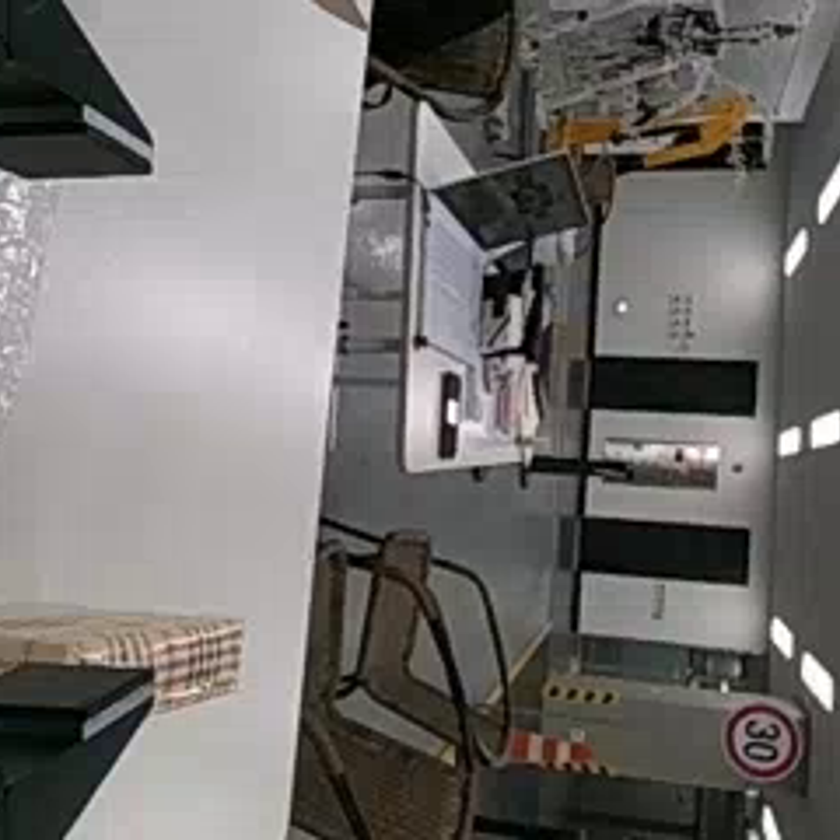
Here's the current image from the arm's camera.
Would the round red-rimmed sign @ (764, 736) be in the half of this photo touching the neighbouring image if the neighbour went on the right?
yes

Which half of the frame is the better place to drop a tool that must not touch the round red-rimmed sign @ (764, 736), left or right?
left

